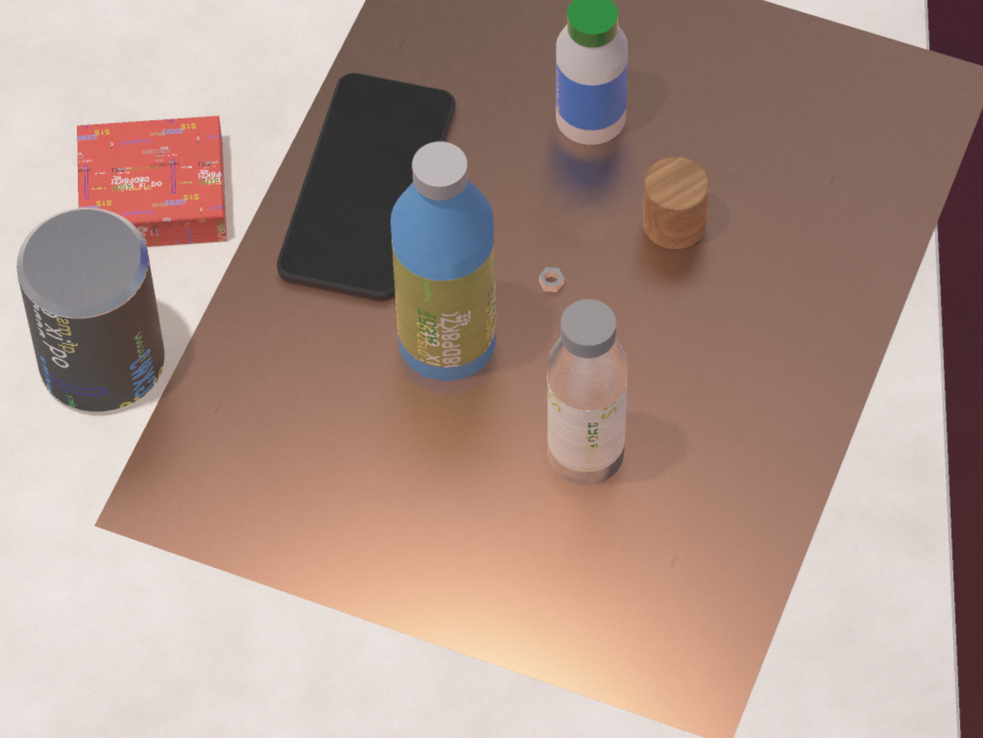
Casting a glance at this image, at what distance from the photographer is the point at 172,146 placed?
84.60 inches

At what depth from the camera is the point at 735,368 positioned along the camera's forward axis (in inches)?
82.41

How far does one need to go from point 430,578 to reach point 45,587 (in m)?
0.217

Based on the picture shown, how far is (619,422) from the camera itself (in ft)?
6.601

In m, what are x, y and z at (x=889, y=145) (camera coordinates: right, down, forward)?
(0.241, -0.135, 2.176)

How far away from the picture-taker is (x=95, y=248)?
2.011 metres

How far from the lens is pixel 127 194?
2.131m

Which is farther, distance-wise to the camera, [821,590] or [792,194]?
[792,194]

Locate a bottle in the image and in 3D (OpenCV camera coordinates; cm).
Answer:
(443,267), at (-2.6, -5.6, 199.0)

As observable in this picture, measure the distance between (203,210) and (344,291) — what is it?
96 millimetres

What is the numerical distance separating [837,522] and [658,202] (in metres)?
0.220

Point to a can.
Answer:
(91, 308)

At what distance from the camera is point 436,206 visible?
1965mm

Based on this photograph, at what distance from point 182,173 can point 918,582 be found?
1.642ft

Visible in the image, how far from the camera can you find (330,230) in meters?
2.138

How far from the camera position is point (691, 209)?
6.907 ft

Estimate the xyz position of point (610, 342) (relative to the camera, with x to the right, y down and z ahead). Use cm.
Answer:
(6.4, -1.4, 194.7)

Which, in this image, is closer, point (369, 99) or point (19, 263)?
point (19, 263)
